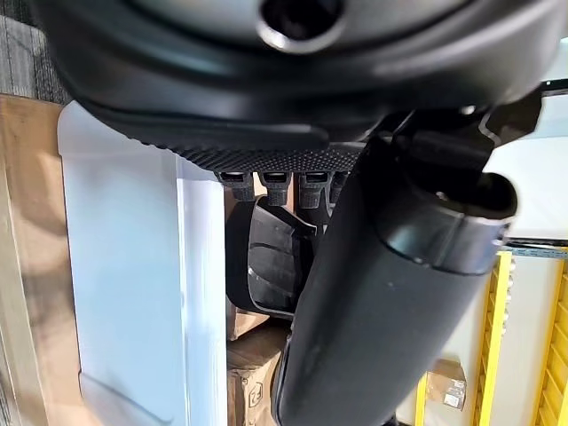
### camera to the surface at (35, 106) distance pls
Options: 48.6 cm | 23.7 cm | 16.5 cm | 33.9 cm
33.9 cm

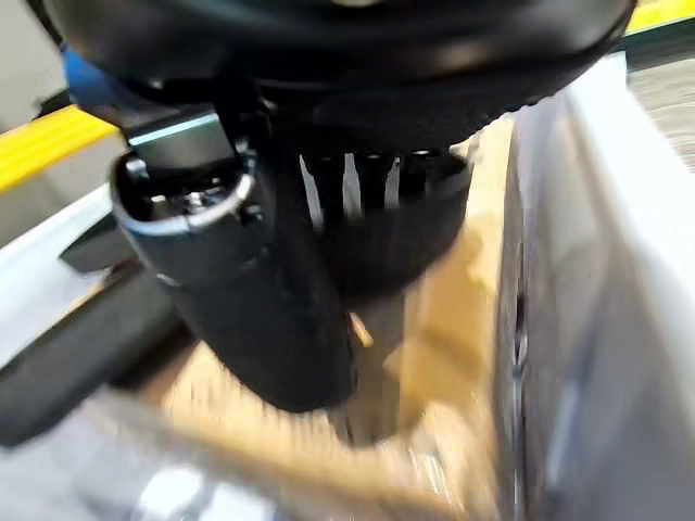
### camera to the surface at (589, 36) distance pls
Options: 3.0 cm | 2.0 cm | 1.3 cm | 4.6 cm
4.6 cm

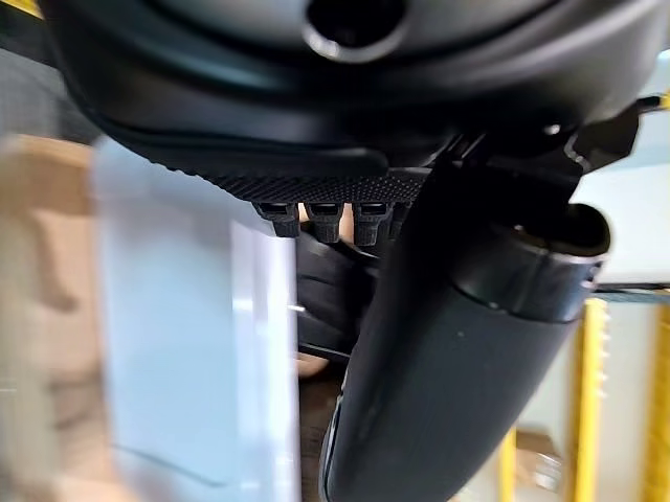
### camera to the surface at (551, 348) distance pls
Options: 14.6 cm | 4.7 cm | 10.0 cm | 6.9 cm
6.9 cm

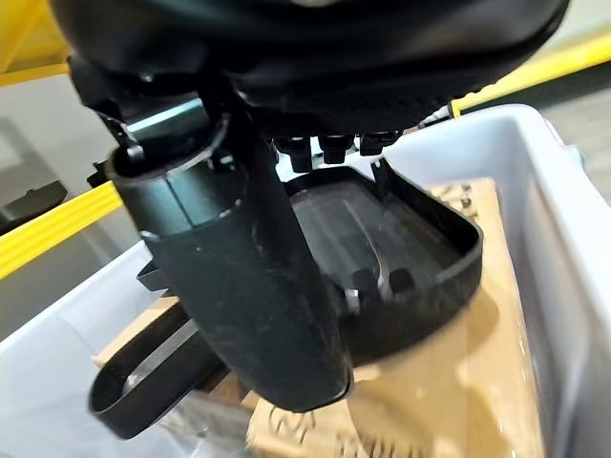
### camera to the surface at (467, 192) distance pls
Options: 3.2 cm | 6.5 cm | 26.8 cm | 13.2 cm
26.8 cm

